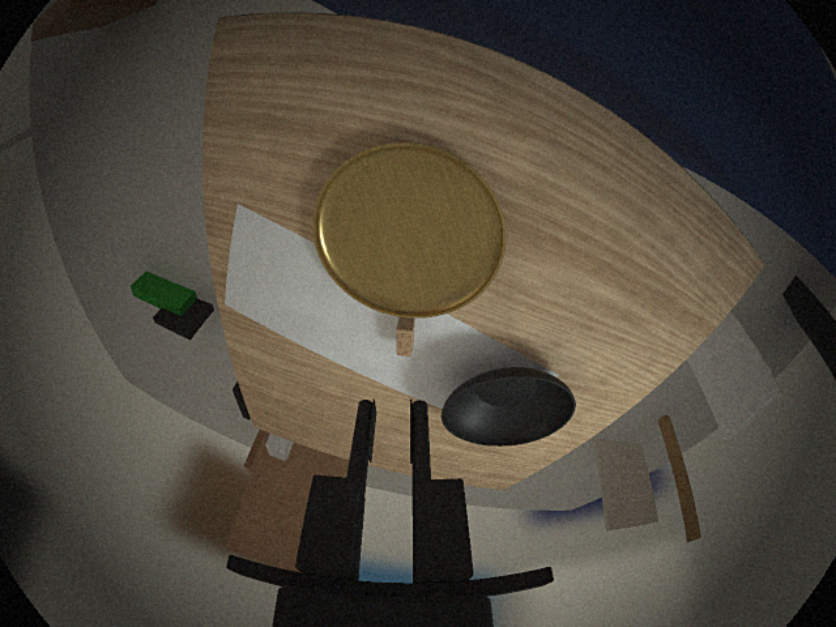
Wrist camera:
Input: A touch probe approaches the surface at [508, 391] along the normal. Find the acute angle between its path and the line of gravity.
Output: 0 degrees
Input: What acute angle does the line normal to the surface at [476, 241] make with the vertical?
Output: 0 degrees
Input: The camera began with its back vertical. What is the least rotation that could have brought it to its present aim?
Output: 49 degrees
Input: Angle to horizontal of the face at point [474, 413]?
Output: 36 degrees
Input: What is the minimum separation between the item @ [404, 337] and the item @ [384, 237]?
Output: 1.6 cm
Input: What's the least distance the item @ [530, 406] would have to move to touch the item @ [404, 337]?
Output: 9.5 cm
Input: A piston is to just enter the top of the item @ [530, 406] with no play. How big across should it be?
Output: 24.8 cm
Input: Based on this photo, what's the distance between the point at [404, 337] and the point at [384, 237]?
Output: 16.2 cm
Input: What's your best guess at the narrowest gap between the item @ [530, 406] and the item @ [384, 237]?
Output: 12.3 cm
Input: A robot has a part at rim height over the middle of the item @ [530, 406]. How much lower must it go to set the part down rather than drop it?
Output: 6.5 cm
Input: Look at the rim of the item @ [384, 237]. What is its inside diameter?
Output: 24.5 cm
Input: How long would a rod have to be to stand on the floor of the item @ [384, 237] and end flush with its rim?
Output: 1.5 cm
